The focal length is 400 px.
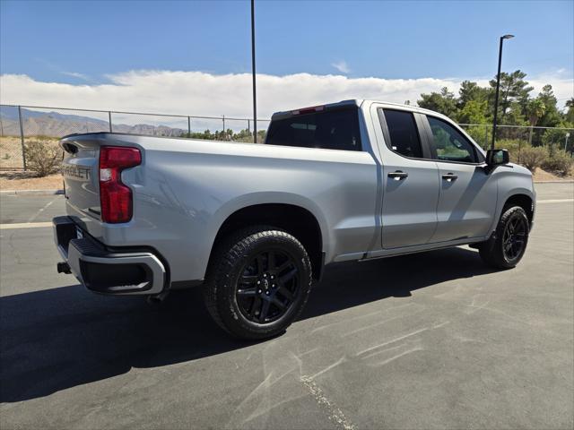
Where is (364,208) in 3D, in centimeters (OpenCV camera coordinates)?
(69, -6, 357)

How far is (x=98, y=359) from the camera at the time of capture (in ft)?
9.39

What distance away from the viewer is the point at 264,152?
2.98 metres

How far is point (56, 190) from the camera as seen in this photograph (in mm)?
13320

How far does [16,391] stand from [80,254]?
35.8 inches

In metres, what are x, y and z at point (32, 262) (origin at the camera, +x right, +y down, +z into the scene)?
(-3.38, 0.63, 5.32)

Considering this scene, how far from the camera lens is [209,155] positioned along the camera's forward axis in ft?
8.94

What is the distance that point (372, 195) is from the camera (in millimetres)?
3600

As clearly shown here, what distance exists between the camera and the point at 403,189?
3828 millimetres

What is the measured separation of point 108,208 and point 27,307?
6.86ft

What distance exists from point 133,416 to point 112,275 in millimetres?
822

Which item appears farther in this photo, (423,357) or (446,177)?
(446,177)

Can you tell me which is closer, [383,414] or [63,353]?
[383,414]

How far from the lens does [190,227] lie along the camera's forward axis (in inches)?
105

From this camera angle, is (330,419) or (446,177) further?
(446,177)

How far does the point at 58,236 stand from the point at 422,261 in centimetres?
457

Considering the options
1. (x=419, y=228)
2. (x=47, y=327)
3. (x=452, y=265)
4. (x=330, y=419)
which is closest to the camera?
(x=330, y=419)

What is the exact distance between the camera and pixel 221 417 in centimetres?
224

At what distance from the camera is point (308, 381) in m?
2.60

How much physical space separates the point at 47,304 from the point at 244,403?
102 inches

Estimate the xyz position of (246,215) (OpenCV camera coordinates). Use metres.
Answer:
(-0.32, 0.00, 3.10)

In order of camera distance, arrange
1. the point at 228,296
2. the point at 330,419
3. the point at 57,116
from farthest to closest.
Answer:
the point at 57,116
the point at 228,296
the point at 330,419

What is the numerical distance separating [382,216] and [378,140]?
715 mm
